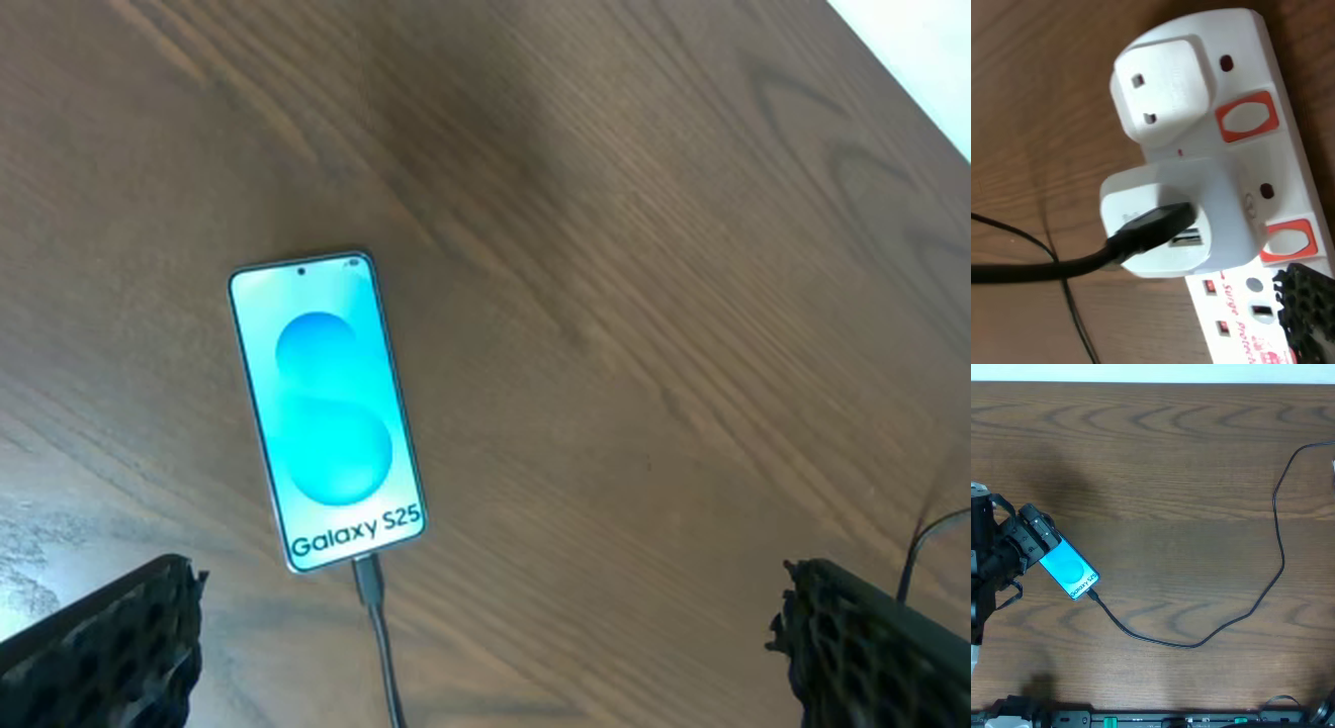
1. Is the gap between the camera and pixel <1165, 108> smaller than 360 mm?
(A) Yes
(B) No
A
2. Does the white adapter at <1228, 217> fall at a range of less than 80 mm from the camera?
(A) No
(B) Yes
A
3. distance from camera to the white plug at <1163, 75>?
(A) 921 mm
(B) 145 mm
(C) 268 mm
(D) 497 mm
B
